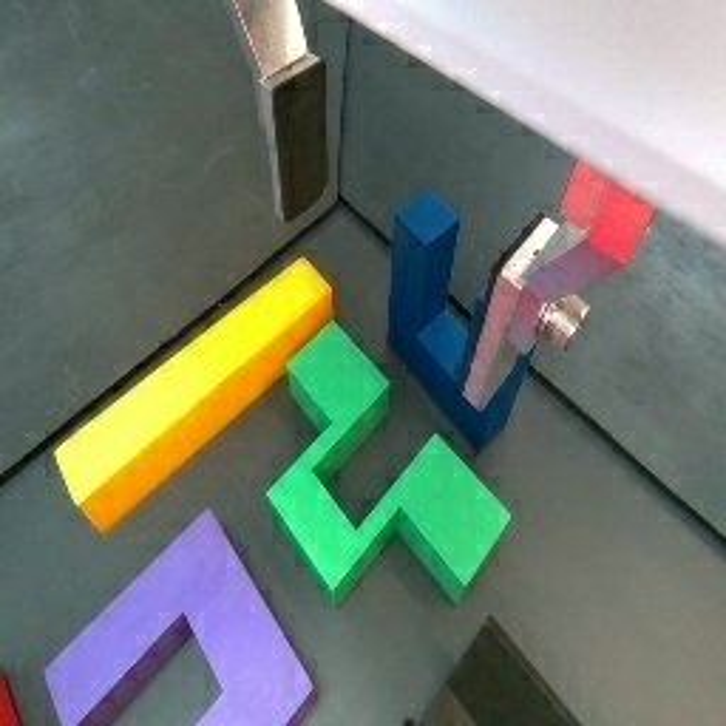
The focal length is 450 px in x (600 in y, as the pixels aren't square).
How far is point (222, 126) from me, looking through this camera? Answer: 36.6 centimeters
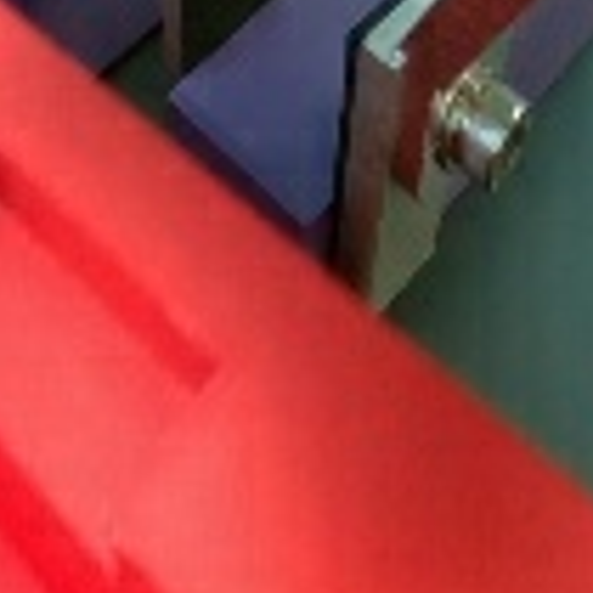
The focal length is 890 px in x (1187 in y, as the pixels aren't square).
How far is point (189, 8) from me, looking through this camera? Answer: 15.4 centimeters
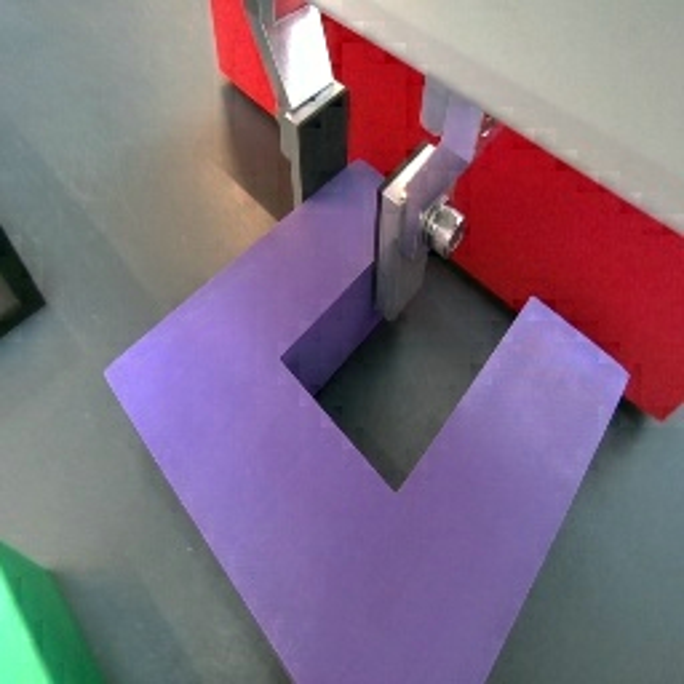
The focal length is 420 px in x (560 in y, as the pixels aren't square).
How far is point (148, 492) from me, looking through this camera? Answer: 12.4 centimeters
